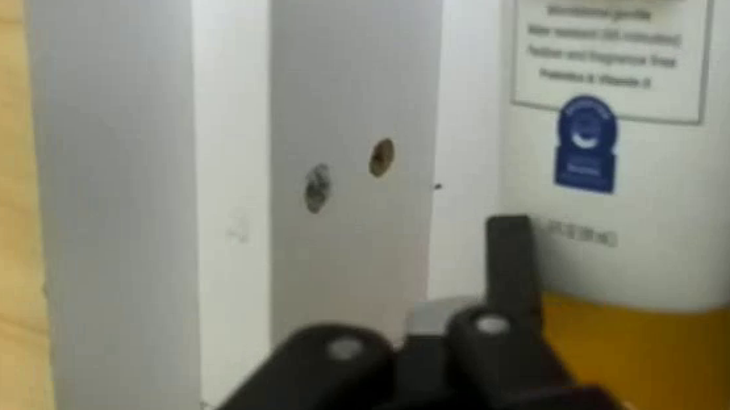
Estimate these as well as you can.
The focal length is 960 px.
Taking depth into account, what's the distance between the spot at pixel (525, 356) and the spot at pixel (658, 63)?
=> 6 centimetres
Along the viewing direction, how far away is the spot at pixel (658, 63)?
=> 15 centimetres
Guess how far the spot at pixel (429, 271) is from the lens.
=> 21 centimetres
Could you estimate how far the spot at pixel (525, 356) is from the camera?
=> 12 centimetres
is the spot at pixel (570, 351) nearer to camera compared to the spot at pixel (509, 392)
Reply YES or NO.
=> NO
Range to the spot at pixel (284, 402)?
=> 11 centimetres
At what distance from the camera does the spot at pixel (679, 331) appear?
=> 16 centimetres
